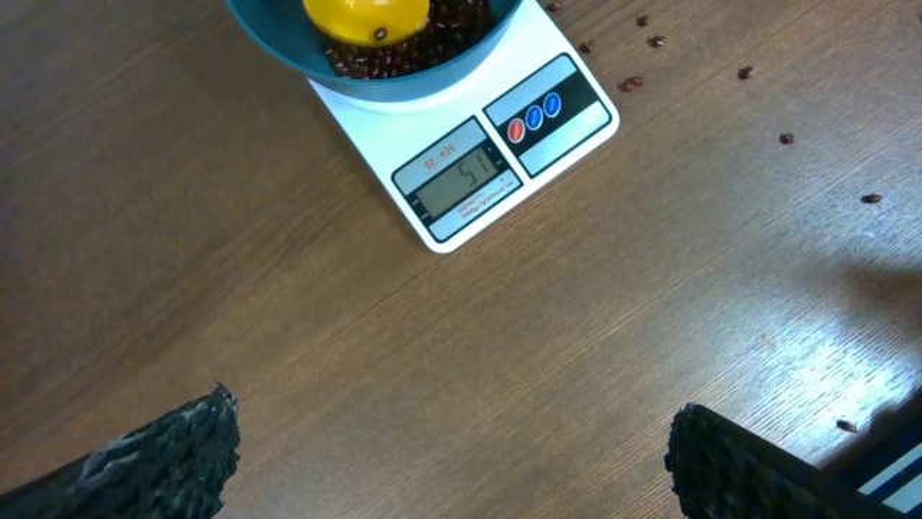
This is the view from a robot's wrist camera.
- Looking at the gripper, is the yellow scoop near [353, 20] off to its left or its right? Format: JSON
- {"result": "left"}
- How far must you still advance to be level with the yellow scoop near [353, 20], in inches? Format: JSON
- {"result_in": 9.8}
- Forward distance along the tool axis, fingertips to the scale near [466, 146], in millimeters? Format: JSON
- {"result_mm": 234}
